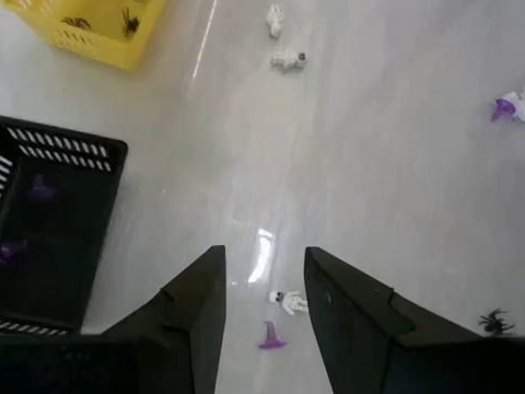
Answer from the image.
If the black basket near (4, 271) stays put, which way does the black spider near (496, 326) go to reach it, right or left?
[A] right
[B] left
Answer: [B] left
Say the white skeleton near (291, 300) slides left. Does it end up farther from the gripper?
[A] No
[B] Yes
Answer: [A] No
